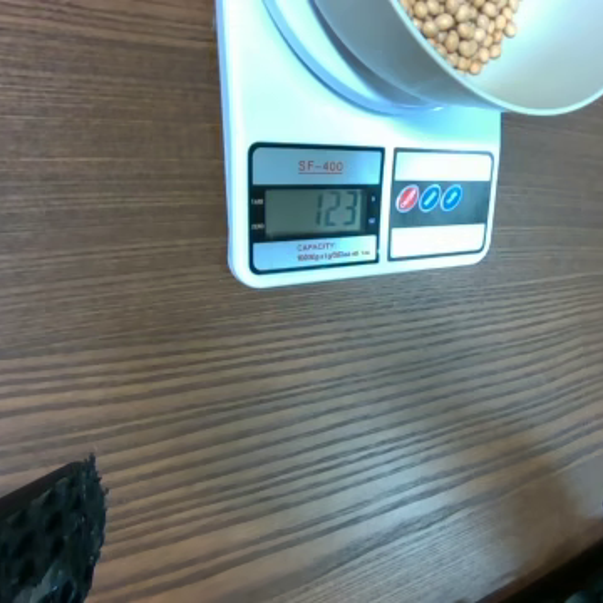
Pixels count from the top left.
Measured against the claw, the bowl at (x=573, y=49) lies right.
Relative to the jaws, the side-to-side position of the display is three centimetres to the left.
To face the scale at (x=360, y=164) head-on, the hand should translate zero centimetres to the left and two centimetres up.
